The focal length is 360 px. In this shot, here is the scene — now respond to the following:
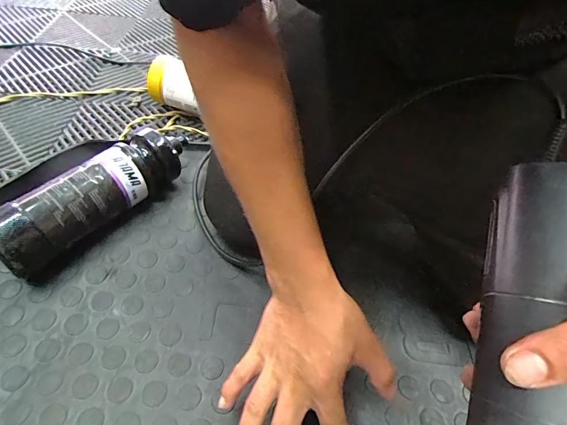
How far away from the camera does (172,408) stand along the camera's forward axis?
35.3 centimetres

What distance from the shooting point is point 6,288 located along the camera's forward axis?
39.9 cm

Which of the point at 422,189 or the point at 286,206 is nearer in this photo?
the point at 286,206

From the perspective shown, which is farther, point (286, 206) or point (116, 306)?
point (116, 306)

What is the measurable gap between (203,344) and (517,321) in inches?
12.01

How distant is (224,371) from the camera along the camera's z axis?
0.38 meters

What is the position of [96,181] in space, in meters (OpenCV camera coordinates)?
(-0.225, -0.037, 0.424)

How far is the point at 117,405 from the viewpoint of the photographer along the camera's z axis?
1.147 ft

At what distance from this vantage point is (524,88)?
13.50 inches

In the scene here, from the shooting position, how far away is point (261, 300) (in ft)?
1.44

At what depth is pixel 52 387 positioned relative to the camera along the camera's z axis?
35.3 centimetres

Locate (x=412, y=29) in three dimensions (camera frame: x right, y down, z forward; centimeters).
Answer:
(13.0, -18.5, 36.6)

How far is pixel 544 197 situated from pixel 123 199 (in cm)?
42.8

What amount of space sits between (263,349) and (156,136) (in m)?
0.32

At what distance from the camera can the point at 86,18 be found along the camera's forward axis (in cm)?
87.1

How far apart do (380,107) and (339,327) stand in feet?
0.78

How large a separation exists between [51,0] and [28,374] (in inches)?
37.44

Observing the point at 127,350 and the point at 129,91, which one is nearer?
the point at 127,350

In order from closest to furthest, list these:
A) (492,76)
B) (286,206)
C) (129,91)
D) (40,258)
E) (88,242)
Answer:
(286,206) < (492,76) < (40,258) < (88,242) < (129,91)

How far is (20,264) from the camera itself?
0.38 metres

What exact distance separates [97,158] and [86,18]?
2.113ft

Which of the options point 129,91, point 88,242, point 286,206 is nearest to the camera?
point 286,206

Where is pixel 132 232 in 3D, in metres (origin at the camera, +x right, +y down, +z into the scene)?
(-0.200, 0.026, 0.468)
